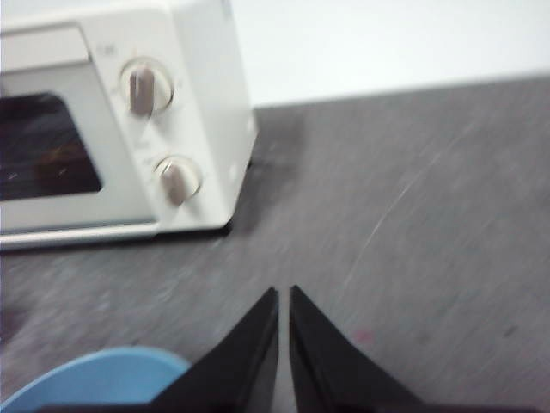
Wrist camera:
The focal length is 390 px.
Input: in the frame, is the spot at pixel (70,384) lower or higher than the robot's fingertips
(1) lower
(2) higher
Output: (1) lower
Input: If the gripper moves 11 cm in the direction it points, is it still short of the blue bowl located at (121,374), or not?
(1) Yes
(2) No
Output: (2) No
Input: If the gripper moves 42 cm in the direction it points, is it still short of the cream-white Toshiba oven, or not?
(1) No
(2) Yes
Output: (1) No
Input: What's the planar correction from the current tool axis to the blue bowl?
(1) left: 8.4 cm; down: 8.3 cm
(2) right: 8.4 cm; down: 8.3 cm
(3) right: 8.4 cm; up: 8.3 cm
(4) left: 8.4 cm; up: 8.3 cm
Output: (1) left: 8.4 cm; down: 8.3 cm
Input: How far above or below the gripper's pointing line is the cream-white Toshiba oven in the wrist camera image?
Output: up: 1.7 cm
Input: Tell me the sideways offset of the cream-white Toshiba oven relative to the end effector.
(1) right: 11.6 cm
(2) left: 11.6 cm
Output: (2) left: 11.6 cm
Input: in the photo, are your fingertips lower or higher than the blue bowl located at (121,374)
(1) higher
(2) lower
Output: (1) higher
